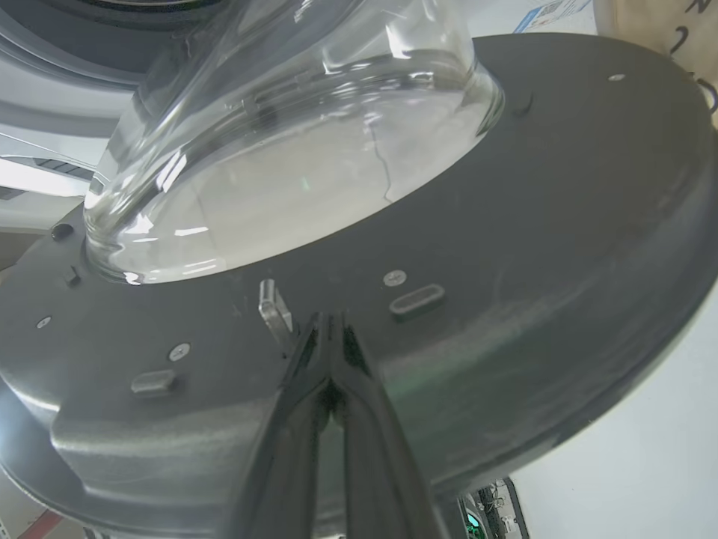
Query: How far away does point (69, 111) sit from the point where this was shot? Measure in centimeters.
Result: It's roughly 28.7 centimeters from the lens.
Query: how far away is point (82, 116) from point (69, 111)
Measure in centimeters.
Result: Estimated: 1.4 centimeters.
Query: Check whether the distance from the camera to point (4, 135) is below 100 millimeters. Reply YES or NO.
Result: NO
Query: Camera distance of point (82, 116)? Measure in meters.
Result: Roughly 0.300 meters.
